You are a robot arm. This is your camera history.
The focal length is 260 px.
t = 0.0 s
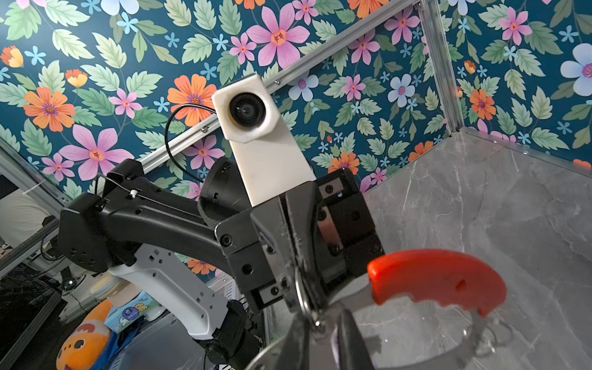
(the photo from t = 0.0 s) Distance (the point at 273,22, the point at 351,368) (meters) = 0.687
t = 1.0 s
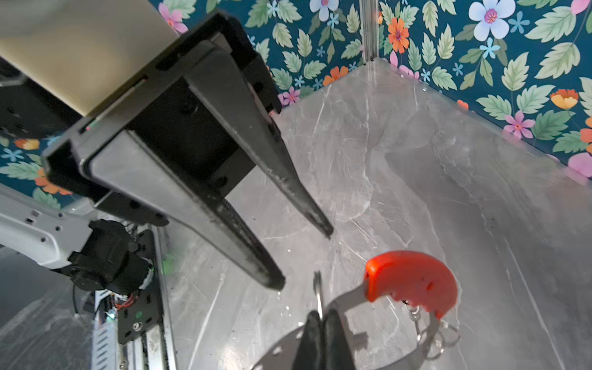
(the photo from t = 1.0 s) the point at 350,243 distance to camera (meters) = 0.458
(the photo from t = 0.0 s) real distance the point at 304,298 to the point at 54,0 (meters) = 0.752
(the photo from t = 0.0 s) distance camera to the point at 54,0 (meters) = 0.545
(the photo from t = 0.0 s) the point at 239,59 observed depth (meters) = 0.636
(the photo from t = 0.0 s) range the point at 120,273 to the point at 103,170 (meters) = 0.401
